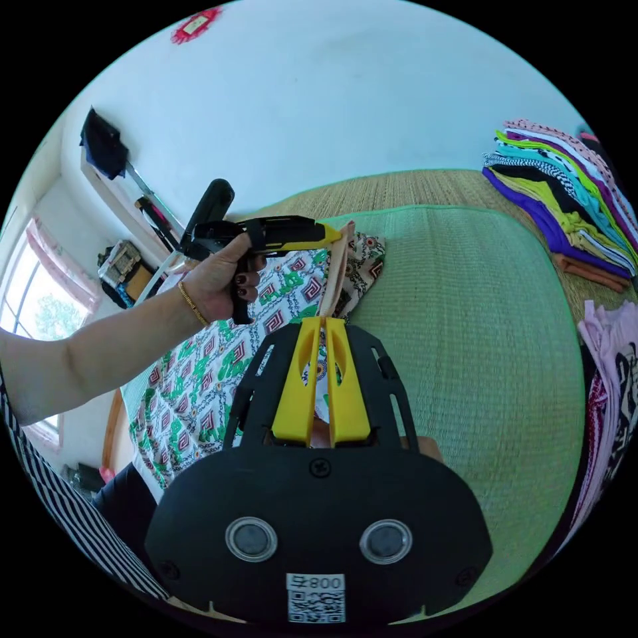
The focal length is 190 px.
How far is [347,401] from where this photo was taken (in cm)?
7.0

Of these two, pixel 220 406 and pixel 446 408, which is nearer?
pixel 446 408

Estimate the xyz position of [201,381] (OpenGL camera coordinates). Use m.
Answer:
(-0.239, -0.114, -0.321)

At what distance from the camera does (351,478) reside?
42 millimetres

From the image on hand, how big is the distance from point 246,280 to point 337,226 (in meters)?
0.313

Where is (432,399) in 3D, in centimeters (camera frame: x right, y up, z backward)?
(11.8, -7.9, -16.7)

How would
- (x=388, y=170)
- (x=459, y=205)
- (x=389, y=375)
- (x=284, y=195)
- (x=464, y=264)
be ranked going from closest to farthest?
(x=389, y=375) → (x=464, y=264) → (x=459, y=205) → (x=388, y=170) → (x=284, y=195)

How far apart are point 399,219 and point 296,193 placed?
55.7 cm

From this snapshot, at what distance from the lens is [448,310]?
8.24 inches

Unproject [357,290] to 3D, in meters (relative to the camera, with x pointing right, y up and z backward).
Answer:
(0.056, 0.051, -0.273)

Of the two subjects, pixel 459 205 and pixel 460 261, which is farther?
pixel 459 205

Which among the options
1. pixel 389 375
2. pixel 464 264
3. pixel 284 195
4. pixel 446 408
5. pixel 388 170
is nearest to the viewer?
pixel 389 375

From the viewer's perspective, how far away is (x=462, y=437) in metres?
0.133

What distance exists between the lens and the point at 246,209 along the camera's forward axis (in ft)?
2.685

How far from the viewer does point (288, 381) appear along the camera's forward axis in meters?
0.077

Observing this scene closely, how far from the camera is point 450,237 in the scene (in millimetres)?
266

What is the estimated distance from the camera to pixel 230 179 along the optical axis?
26.58 inches

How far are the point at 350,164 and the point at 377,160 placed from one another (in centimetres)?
10.1

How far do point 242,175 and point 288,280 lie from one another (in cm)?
72.0

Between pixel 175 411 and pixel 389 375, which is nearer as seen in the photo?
pixel 389 375

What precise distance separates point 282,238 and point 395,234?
0.250 m

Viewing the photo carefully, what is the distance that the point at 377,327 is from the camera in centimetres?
23.9

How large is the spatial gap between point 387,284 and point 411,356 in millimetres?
118
